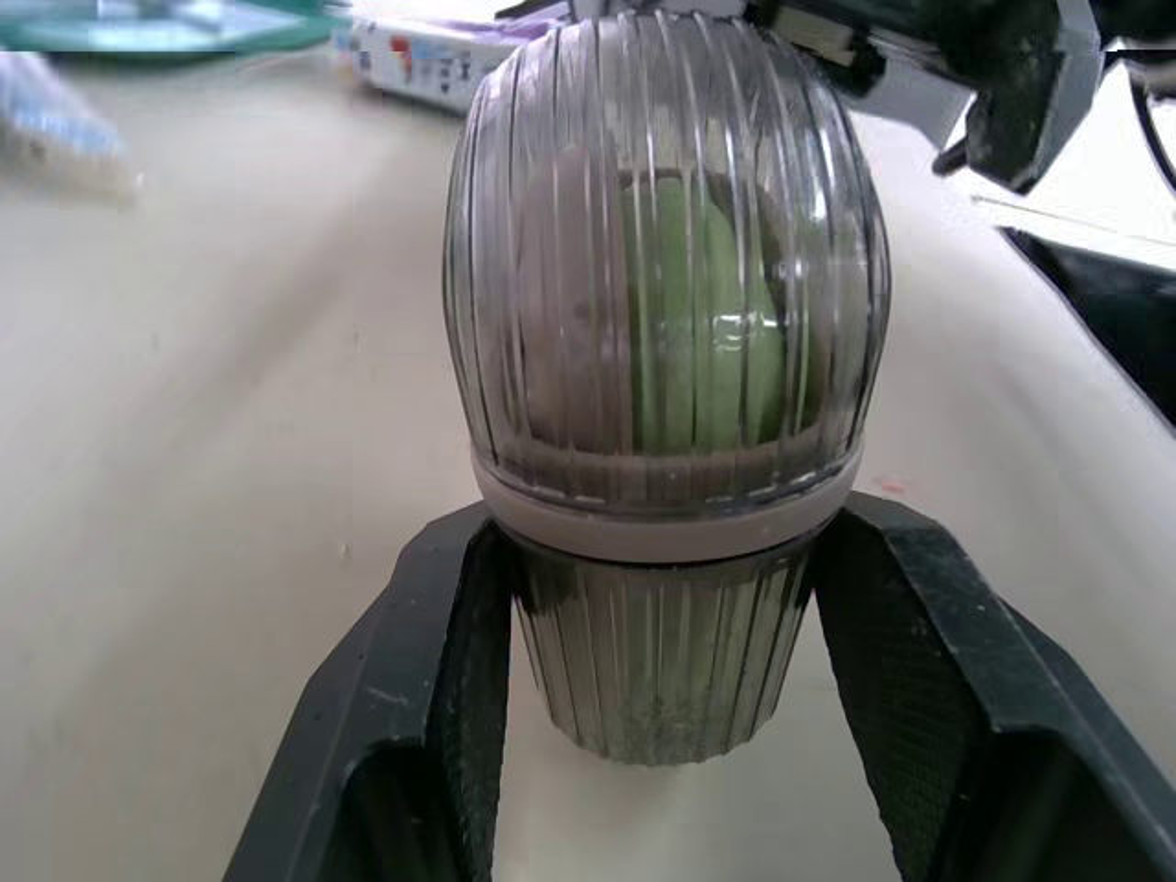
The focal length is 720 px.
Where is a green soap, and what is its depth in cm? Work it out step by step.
Pixel: (688, 357)
Endpoints: (699, 213), (712, 450)
Span in pixels = sqrt((712 - 699)^2 + (450 - 213)^2) = 237 px
Real span ≈ 2.1 cm
Depth = focal length * real span / span in pixels = 720 * 2.1 / 237 = 6.4 cm
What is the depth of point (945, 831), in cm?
6.1
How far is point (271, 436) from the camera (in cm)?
17.9
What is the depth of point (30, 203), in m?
0.243
